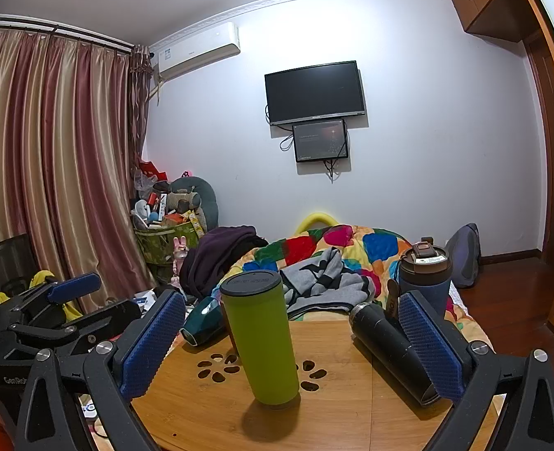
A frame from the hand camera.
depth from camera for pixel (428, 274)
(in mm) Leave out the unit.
288

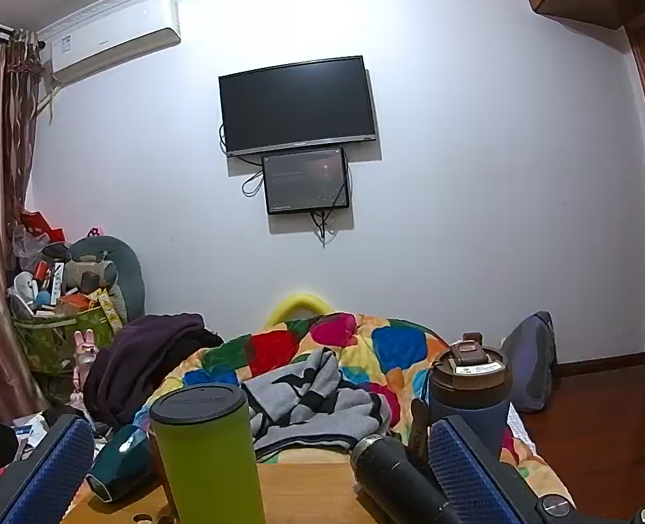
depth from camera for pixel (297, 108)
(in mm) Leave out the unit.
1869

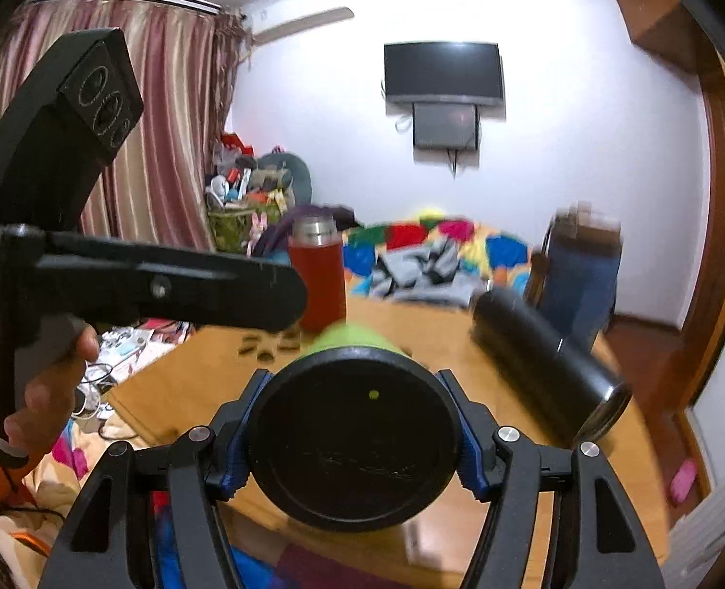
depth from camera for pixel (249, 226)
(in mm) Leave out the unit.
1803

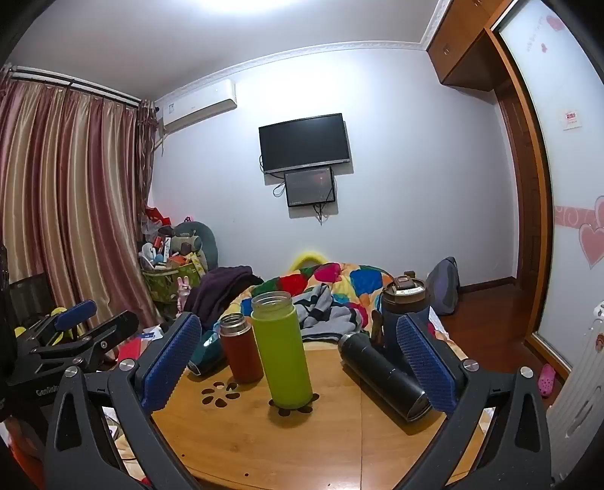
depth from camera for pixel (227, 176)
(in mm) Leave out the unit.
2045

